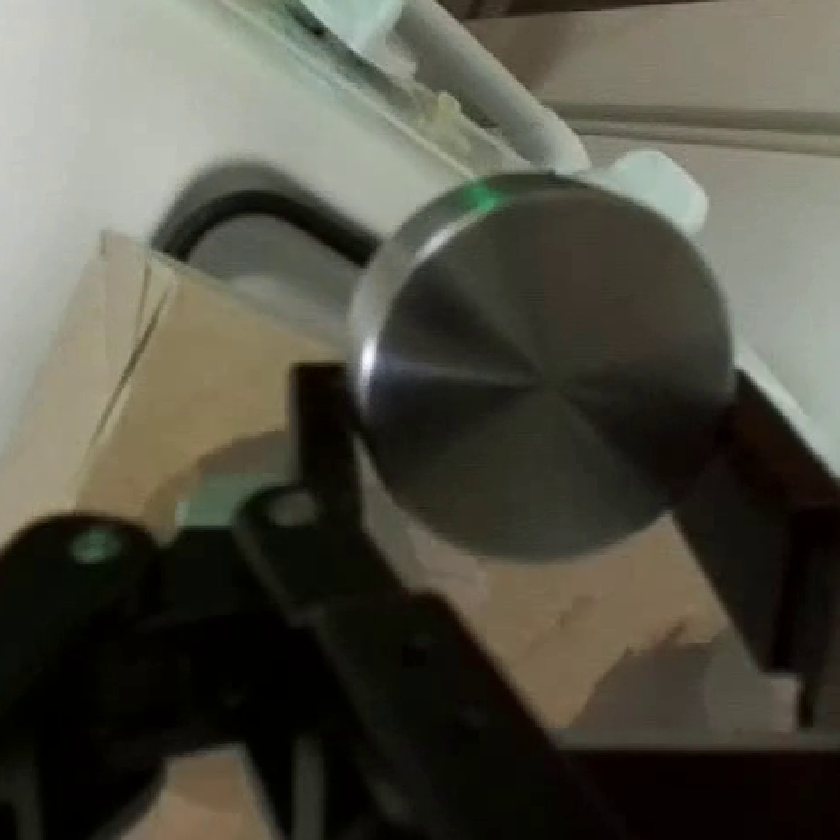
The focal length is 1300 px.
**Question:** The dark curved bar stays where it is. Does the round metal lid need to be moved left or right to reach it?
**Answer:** left

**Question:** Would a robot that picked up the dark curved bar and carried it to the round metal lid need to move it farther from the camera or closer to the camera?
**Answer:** closer

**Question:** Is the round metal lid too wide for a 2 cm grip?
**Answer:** Yes

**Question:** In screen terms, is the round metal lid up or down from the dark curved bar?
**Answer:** down

